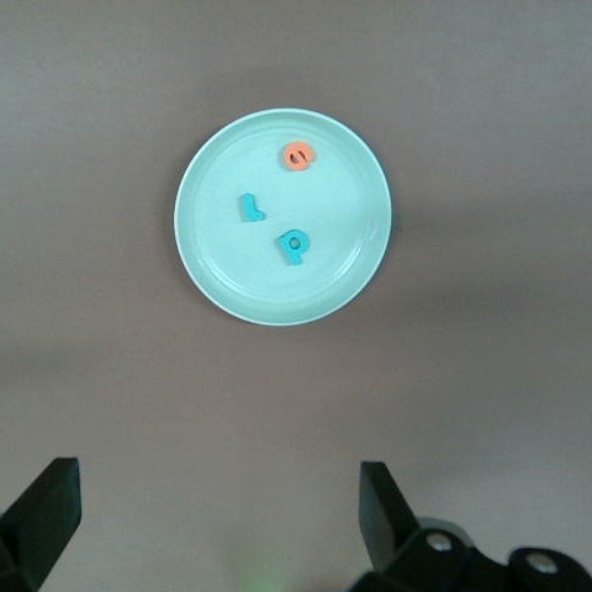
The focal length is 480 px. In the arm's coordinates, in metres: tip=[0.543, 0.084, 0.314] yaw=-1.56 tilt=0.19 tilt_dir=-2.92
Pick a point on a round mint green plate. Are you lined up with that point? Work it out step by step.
Round mint green plate: at (243, 197)
Going straight down, the gripper lands at: (228, 264)
Offset right in the picture ≈ 0.016 m
Offset up in the picture ≈ 0.064 m
Picture right, in the arm's axes = (cos(yaw), sin(yaw)) = (cos(-1.56), sin(-1.56)) = (0.011, -1.000)
Picture up, in the arm's axes = (-sin(yaw), cos(yaw)) = (1.000, 0.011)
Move = offset right * picture right + offset up * picture up = 0.016 * (0.011, -1.000) + 0.064 * (1.000, 0.011) = (0.064, -0.015) m
Goal = tip + move = (0.543, 0.084) + (0.064, -0.015) = (0.607, 0.069) m
Distance to move = sqrt(0.064^2 + (-0.015)^2) = 0.066 m
Lined up (within 0.02 m)? 0.066 >= 0.02, so no
